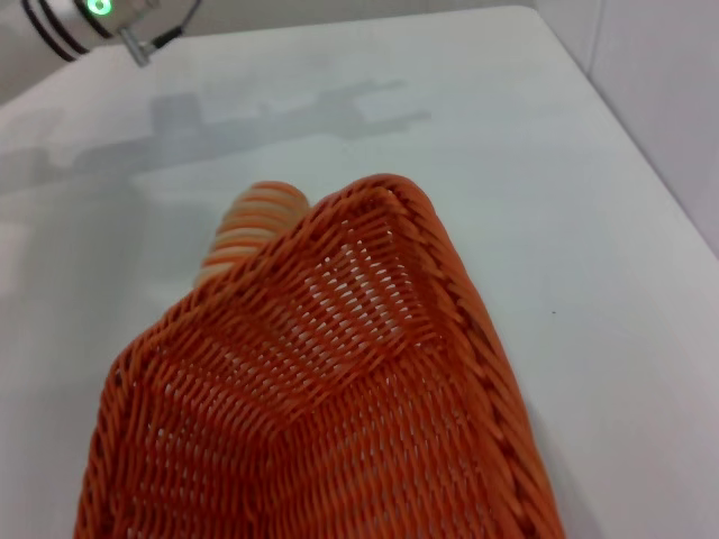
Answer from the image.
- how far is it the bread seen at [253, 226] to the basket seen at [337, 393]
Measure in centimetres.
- 15.6 centimetres
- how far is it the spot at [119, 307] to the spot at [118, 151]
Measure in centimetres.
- 21.2 centimetres
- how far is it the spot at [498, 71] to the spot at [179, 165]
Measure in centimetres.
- 33.7 centimetres
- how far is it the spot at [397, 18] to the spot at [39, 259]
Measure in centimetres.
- 49.1 centimetres
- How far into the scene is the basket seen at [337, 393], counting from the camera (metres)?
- 0.426 metres
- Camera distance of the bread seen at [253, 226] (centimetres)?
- 51.3 centimetres
